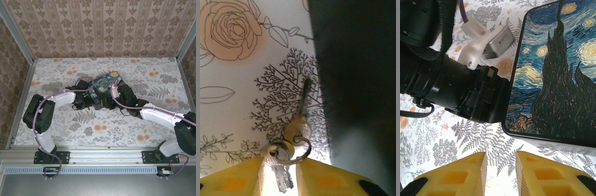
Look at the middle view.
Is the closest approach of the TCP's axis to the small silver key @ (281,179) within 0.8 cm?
No

